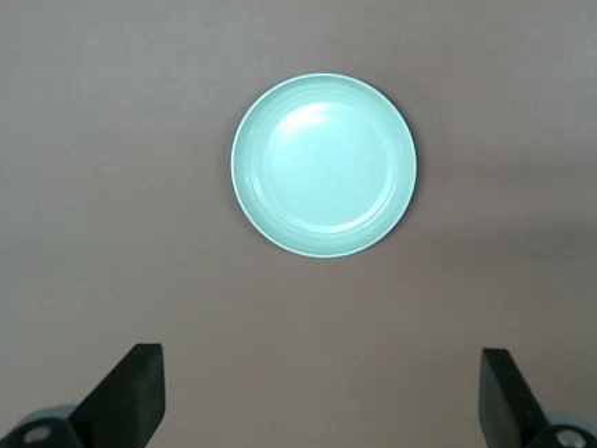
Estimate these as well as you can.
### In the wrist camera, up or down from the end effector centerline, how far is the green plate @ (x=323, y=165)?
up by 3.1 centimetres

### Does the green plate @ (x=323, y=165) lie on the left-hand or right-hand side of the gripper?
left

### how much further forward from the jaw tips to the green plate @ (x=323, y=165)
43.9 centimetres

